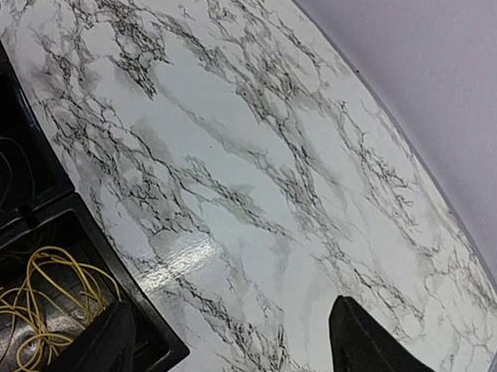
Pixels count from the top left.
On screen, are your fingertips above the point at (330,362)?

Yes.

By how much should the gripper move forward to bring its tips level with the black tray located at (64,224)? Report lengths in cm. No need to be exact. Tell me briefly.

Roughly 9 cm.

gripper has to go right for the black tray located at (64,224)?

no

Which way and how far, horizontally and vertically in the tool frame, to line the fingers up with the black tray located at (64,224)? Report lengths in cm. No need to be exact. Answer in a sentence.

Go 10 cm left and 4 cm down.

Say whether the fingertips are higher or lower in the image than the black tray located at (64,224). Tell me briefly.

The fingertips are lower in the image.

